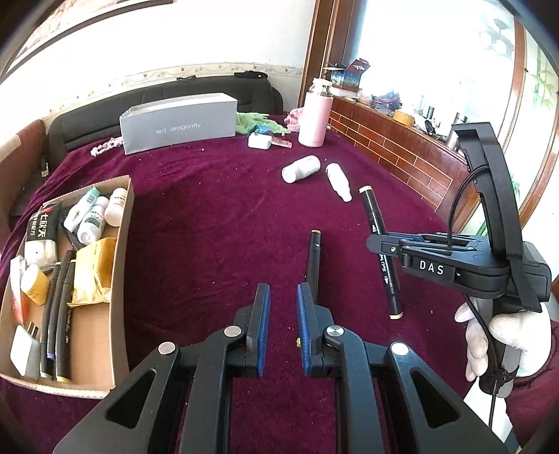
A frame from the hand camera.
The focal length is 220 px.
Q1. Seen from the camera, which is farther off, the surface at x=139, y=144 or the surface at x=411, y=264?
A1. The surface at x=139, y=144

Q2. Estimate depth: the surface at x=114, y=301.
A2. 13.5 cm

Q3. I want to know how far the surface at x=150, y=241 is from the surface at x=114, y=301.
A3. 10.6 cm

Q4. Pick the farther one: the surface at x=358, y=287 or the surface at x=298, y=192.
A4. The surface at x=298, y=192

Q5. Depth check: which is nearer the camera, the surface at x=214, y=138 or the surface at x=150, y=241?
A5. The surface at x=150, y=241

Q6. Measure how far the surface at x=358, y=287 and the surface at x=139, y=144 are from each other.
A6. 51.6 cm

